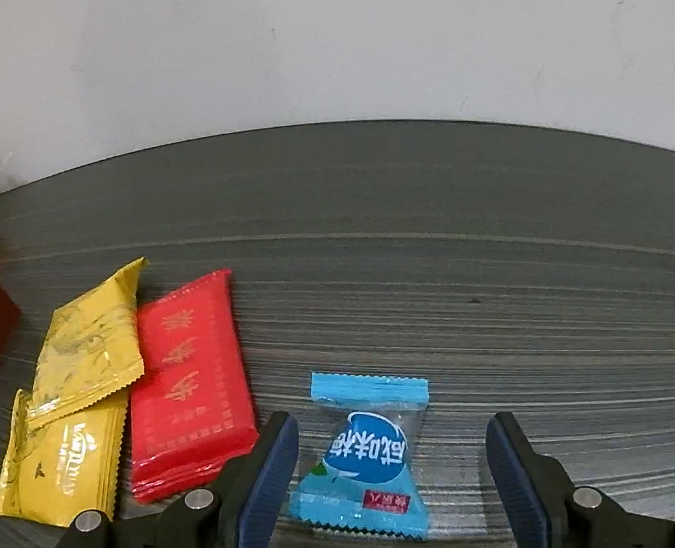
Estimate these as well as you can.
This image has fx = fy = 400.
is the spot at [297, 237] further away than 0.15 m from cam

Yes

